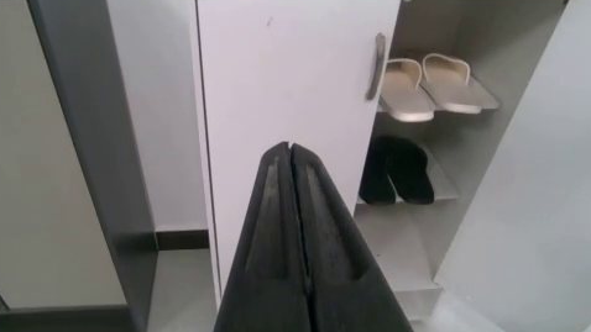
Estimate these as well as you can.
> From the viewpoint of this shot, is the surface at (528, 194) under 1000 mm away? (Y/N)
Y
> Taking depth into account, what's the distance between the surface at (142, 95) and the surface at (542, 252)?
approx 85.6 cm
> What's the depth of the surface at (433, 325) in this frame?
About 106.5 cm.
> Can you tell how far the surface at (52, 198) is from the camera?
Estimated at 64.5 cm.
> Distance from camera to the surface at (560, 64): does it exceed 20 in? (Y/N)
Y
